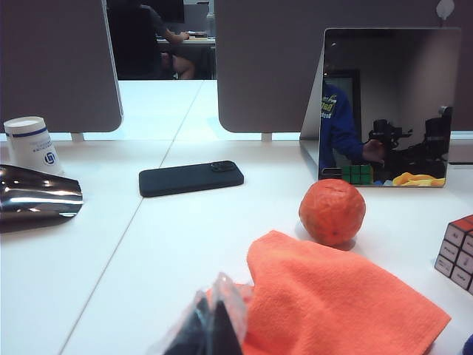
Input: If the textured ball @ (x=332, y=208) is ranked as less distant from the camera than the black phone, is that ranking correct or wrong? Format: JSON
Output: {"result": "correct"}
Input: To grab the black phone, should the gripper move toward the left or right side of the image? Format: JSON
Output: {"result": "left"}
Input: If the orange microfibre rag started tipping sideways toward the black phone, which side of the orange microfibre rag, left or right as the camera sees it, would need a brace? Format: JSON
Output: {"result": "left"}
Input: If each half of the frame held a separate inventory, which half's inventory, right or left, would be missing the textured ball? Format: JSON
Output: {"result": "left"}
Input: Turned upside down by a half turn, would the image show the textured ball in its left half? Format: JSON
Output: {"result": "yes"}
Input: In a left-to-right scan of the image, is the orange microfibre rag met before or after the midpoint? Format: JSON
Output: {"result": "after"}
